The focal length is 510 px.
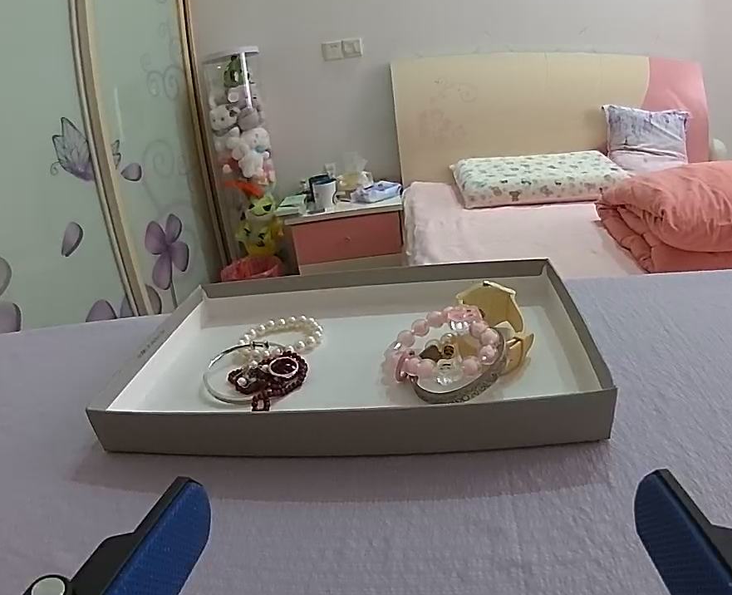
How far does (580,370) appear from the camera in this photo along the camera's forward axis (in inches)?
12.07

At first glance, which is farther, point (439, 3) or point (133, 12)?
point (439, 3)

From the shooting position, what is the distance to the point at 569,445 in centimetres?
25.6

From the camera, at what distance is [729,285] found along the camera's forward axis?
40.4cm

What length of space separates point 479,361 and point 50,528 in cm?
28.4

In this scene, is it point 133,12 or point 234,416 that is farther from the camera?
point 133,12

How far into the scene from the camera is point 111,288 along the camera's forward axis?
4.788ft

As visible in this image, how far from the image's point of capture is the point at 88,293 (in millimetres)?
1341

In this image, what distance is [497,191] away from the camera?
175.3 cm

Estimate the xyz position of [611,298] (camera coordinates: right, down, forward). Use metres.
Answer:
(0.213, -0.001, 0.410)

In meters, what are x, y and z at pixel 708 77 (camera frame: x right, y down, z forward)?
(1.626, -1.121, 1.928)

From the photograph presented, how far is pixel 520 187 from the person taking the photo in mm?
1739

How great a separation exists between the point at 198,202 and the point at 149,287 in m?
0.610

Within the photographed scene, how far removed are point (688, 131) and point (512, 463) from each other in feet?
7.714

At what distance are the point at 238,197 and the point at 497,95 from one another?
3.885 feet

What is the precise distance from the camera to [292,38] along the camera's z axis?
2041 millimetres

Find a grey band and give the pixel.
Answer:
(463, 392)

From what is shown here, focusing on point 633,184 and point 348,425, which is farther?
point 633,184
